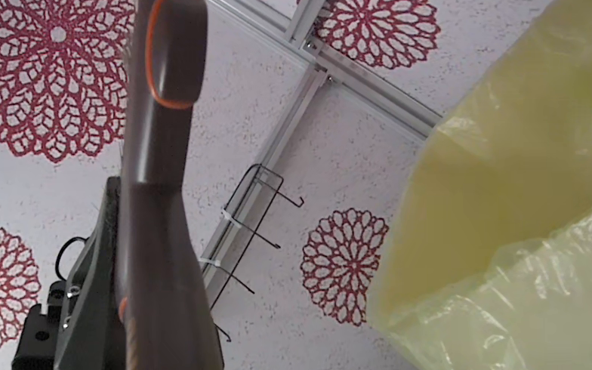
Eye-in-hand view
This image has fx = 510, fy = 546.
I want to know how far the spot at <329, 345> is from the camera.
78.5 cm
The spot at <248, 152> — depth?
80.4 cm
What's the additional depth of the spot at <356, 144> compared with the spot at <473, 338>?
61.4 cm
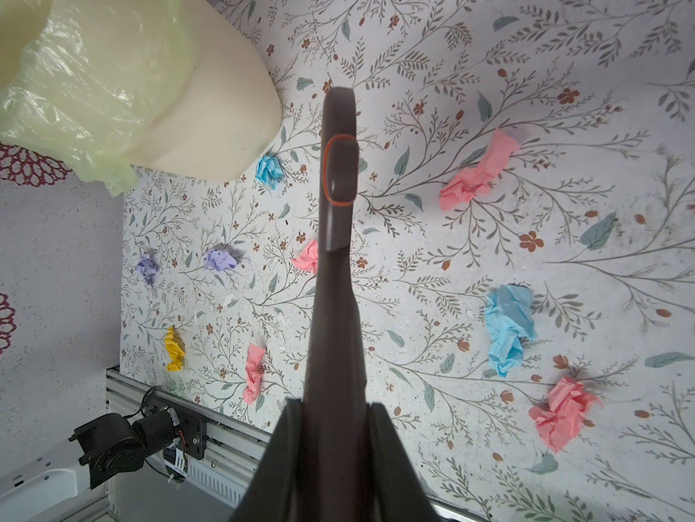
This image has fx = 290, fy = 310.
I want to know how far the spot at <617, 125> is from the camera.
25.5 cm
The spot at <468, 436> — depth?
31.1 cm
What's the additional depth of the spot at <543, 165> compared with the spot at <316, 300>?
16.5 cm
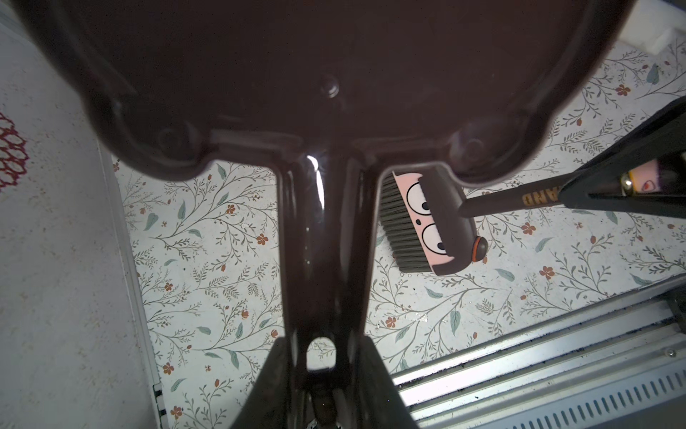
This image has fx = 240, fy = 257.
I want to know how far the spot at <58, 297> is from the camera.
36.4 cm
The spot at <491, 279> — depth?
36.2 cm
